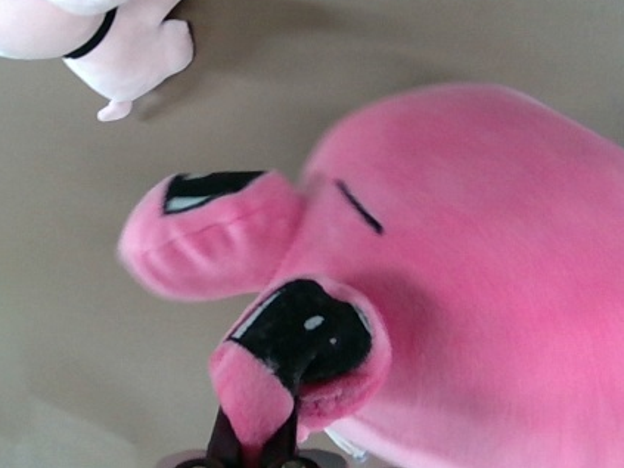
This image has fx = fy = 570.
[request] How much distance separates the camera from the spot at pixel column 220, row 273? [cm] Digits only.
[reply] 24.0
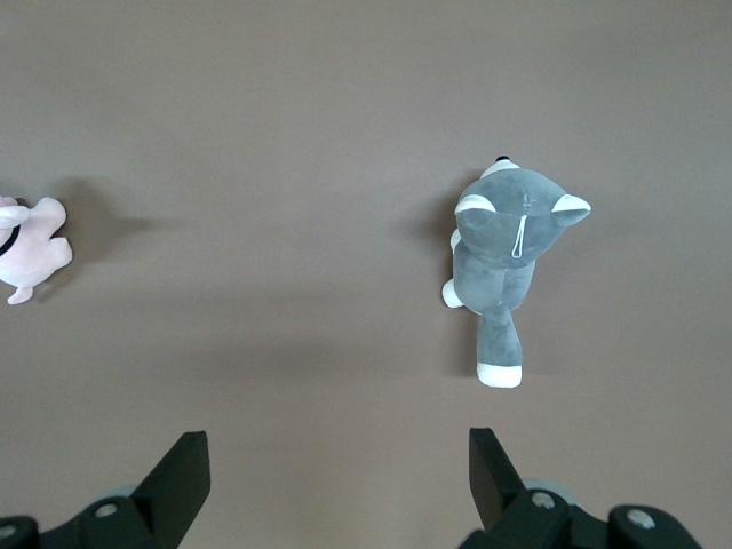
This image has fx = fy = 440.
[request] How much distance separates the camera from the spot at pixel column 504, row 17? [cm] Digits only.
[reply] 58.5
